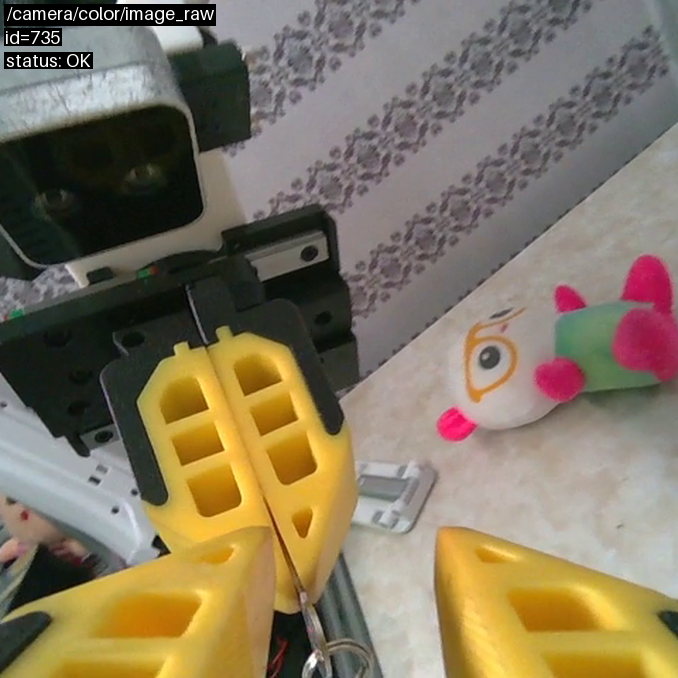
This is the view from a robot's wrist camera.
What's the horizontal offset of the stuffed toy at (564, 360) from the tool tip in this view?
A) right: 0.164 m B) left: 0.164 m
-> A
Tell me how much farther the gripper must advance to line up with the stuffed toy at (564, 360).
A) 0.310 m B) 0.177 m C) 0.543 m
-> A
